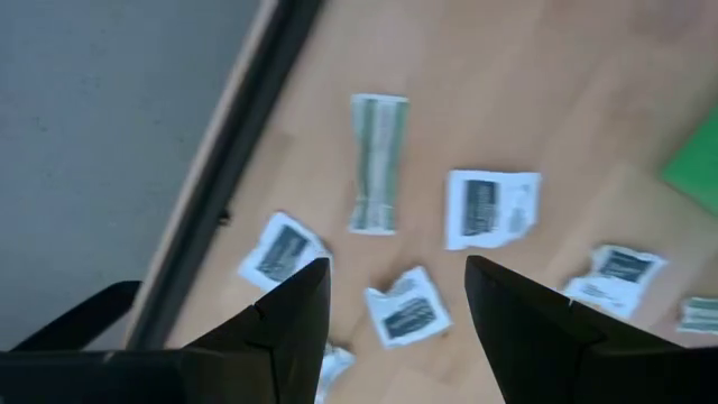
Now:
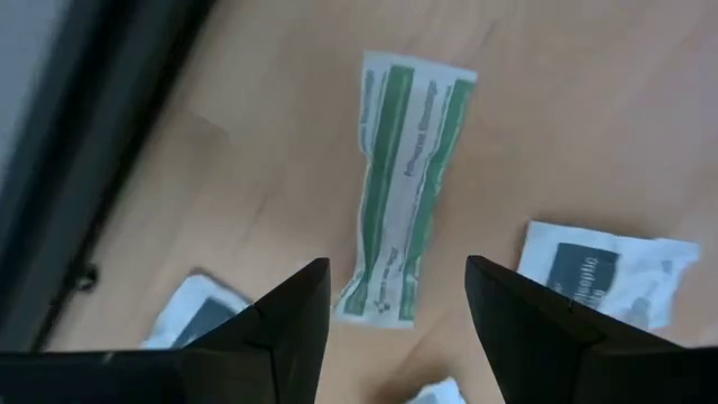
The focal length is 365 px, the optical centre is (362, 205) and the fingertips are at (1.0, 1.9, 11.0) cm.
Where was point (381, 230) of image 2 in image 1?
[370, 180]
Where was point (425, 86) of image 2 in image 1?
[382, 106]
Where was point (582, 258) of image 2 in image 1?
[479, 187]
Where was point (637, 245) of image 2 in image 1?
[508, 177]
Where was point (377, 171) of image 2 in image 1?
[364, 150]
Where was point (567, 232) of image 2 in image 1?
[469, 173]
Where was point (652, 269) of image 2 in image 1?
[518, 190]
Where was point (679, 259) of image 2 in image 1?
[532, 183]
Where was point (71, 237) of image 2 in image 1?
[221, 196]
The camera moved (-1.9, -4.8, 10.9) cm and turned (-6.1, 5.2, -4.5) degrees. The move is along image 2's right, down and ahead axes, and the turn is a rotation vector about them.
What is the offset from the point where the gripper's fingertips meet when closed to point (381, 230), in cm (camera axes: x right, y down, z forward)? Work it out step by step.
Match in image 1: (370, 180)
Lens distortion: small
Without the rotation = (370, 180) rotated by (6.1, -5.2, 4.5) degrees = (340, 140)
Disparity in y = 140 − 230 = -90 px
Pixels from centre = 140 − 205 = -65 px
Depth = (focal length × move down − pixels from centre × move ahead) ÷ disparity = (365 × (-4.8) − (-65) × 10.9) ÷ (-90) = (-1752 − (-708.5)) ÷ (-90) = -1043.5 ÷ (-90) = 11.6 cm
Right of the camera = (x − centre x) × depth ÷ focal length = (381 − 362) × 11.6 ÷ 365 = 0.6 cm
Down from the camera = (y − centre y) × depth ÷ focal length = (230 − 205) × 11.6 ÷ 365 = 0.8 cm
Offset = (right, down, depth) − fingertips = (0.6, 0.8, 11.6) − (1.0, 1.9, 11.0) = (-0.4, -1.1, 0.6) cm
Between the fingers? maybe
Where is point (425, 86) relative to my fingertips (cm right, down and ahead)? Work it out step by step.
Match in image 1: (382, 106)
Lens distortion: small
Without the rotation = (382, 106) rotated by (6.1, -5.2, 4.5) degrees = (359, 64)
Disparity in x = 359 − 425 = -66 px
Pixels from centre = 359 − 362 = -3 px
Depth = (focal length × move right − pixels from centre × move ahead) ÷ disparity = (365 × (-1.9) − (-3) × 10.9) ÷ (-66) = (-693.5 − (-32.7)) ÷ (-66) = -660.8 ÷ (-66) = 10.0 cm
Right of the camera = (x − centre x) × depth ÷ focal length = (425 − 362) × 10.0 ÷ 365 = 1.7 cm
Down from the camera = (y − centre y) × depth ÷ focal length = (86 − 205) × 10.0 ÷ 365 = -3.3 cm
Offset = (right, down, depth) − fingertips = (1.7, -3.3, 10.0) − (1.0, 1.9, 11.0) = (0.7, -5.2, -1.0) cm
Between the fingers? no
